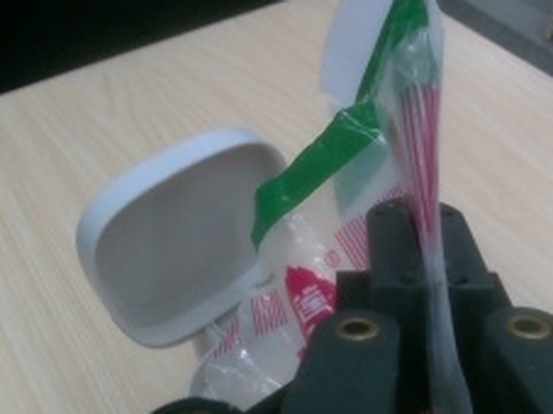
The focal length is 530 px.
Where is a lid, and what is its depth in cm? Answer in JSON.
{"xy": [174, 235], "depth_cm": 16.9}
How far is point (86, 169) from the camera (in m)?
0.394
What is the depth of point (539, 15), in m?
1.946
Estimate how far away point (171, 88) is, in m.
0.462
